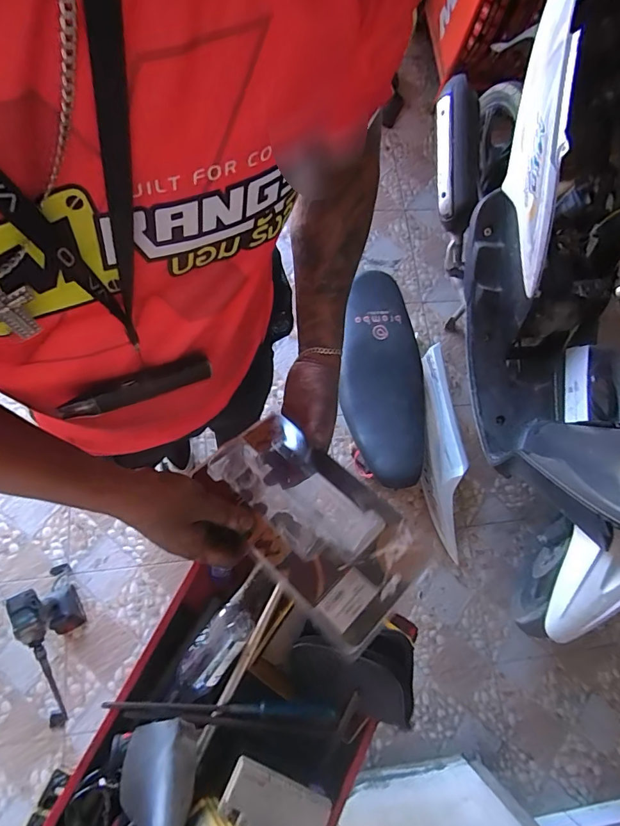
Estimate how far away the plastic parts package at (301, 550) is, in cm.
44.6
